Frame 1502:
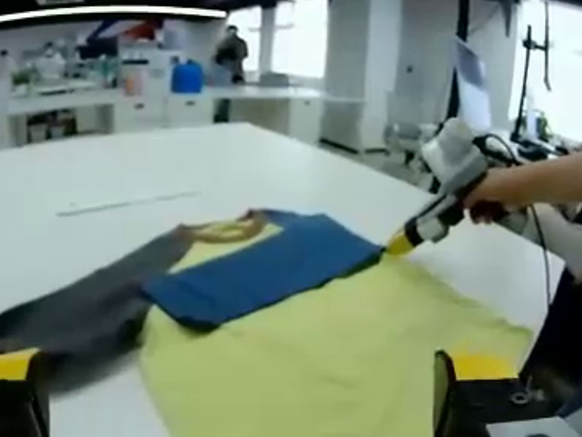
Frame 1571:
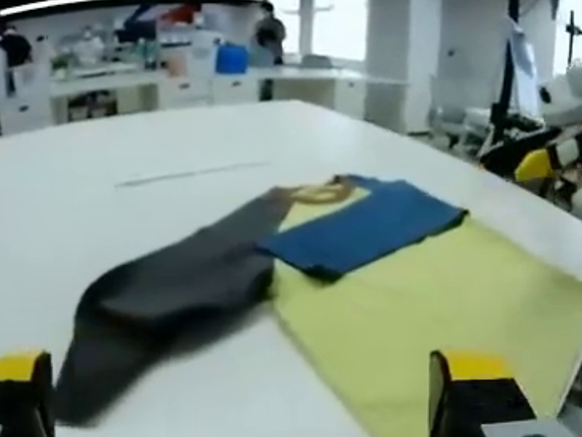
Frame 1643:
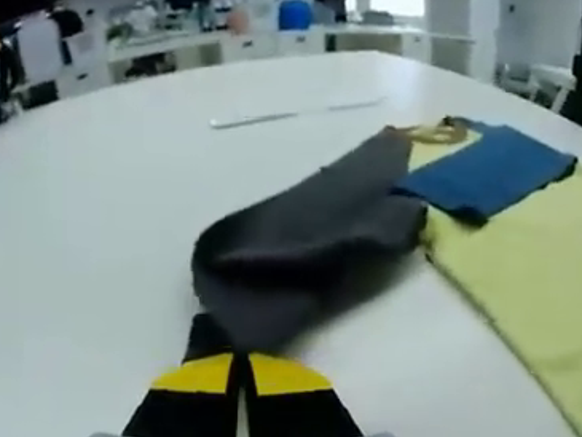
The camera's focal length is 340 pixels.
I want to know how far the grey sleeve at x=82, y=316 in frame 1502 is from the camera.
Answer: approx. 26.9 centimetres
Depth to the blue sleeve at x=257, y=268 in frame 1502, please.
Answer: approx. 38.6 centimetres
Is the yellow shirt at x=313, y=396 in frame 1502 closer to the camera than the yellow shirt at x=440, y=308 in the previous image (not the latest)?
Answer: yes
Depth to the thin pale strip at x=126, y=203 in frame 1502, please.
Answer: approx. 52.0 centimetres
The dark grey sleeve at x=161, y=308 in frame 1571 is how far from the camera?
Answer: approx. 24.1 centimetres
